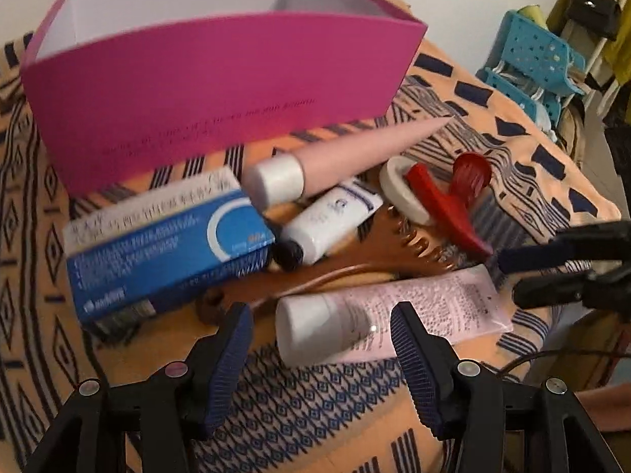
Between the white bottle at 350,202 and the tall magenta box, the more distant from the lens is the white bottle.
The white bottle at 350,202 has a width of 1 in.
